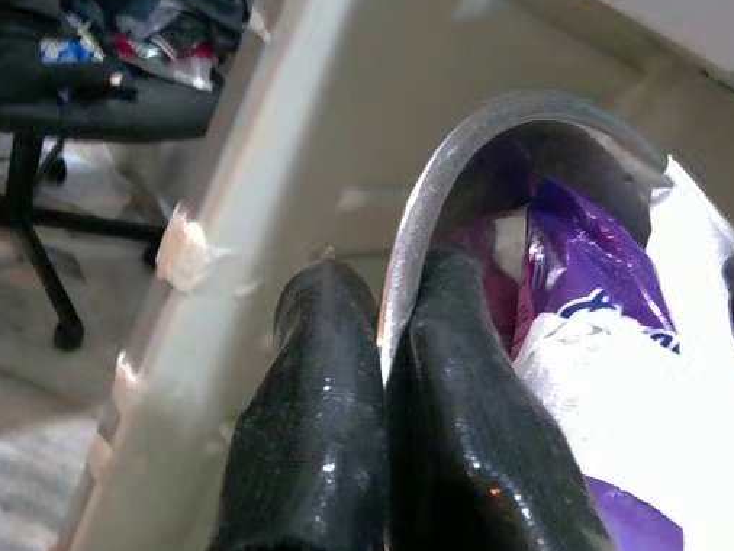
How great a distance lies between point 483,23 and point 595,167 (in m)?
0.190

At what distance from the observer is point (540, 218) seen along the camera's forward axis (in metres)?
0.132

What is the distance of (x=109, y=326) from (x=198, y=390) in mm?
755

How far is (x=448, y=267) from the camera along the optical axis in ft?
0.314

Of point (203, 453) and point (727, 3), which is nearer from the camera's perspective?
point (727, 3)

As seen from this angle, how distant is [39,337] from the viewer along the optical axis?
98.9 centimetres

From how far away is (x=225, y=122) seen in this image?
281mm

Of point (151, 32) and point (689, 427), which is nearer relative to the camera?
point (689, 427)

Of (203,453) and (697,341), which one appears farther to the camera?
(203,453)

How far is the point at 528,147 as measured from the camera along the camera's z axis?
0.447 ft

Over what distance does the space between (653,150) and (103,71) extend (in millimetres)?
780

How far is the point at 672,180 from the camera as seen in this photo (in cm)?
16.2

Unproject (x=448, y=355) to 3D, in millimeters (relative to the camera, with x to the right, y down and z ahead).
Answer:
(9, 9, 69)

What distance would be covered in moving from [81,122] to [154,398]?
1.702ft

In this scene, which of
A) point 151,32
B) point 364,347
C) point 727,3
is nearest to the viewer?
point 364,347

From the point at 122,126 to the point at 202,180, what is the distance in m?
0.583

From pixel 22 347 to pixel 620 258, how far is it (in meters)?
1.053

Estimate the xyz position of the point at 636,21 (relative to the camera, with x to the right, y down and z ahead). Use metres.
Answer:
(0.108, -0.102, 0.238)

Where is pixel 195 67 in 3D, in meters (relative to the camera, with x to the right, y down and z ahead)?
(-0.271, -0.327, 0.900)

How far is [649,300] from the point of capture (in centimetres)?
12.5

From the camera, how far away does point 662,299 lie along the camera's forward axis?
0.129 meters

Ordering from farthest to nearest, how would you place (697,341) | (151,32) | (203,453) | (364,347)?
(151,32), (203,453), (697,341), (364,347)

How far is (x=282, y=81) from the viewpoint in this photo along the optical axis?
268mm
